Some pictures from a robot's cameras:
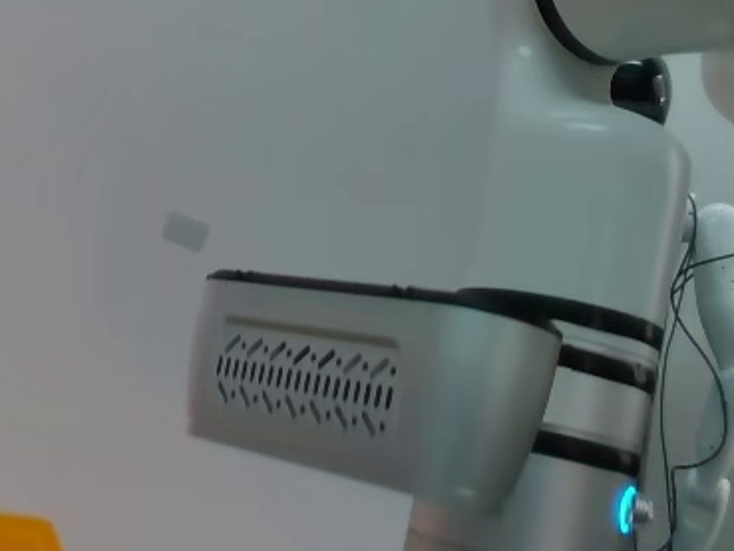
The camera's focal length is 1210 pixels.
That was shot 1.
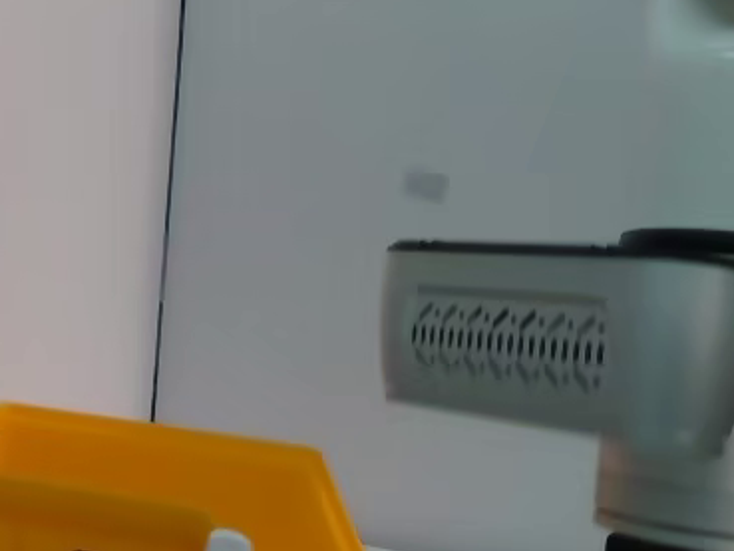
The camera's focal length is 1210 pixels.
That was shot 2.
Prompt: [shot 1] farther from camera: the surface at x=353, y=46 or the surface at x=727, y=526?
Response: The surface at x=727, y=526.

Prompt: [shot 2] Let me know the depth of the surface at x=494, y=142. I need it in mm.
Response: 849 millimeters.

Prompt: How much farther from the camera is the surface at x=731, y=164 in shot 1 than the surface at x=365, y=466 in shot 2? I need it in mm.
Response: 1848 millimeters.

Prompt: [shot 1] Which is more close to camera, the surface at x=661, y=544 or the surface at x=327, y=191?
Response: The surface at x=327, y=191.

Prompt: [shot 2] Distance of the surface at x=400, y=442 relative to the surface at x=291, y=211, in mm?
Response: 186 millimeters.

